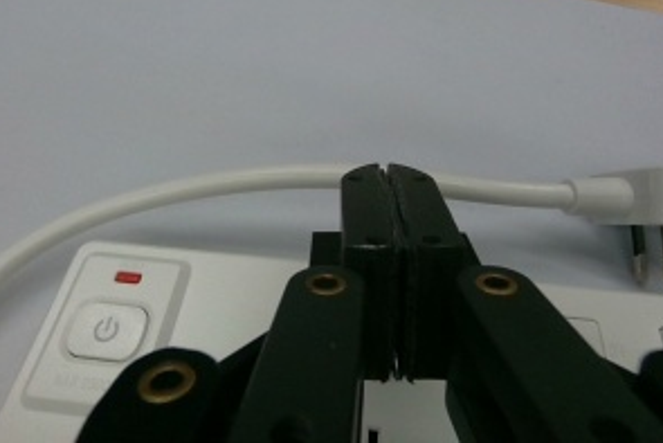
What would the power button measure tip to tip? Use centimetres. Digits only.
1.8

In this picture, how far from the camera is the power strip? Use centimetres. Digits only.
12.2

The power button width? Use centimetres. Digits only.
1.3

